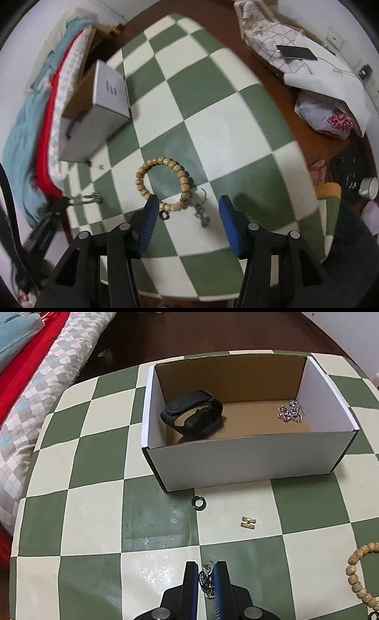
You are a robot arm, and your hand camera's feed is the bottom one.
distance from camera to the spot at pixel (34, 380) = 418 mm.
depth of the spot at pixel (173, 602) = 77 mm.
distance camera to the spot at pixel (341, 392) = 289 mm.
